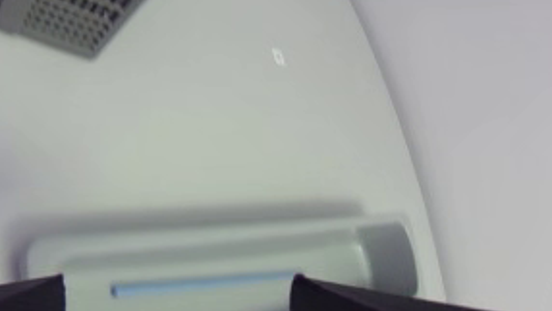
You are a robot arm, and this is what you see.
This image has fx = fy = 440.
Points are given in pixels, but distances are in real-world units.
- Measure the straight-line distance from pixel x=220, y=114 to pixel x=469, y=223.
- Roughly 42.3 cm in a straight line.
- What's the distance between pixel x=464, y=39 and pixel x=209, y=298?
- Looks like 53.6 cm.
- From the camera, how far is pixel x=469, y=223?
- I'd estimate 59.7 cm.
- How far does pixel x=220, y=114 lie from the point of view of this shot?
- Looks like 37.3 cm.
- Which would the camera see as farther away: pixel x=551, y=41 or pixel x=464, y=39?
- Pixel x=464, y=39 sits farther back.
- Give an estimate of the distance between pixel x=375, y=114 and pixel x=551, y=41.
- Close to 28.9 cm.
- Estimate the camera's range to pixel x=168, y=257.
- About 27.2 cm.
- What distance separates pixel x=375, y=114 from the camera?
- Depth: 60.1 cm.
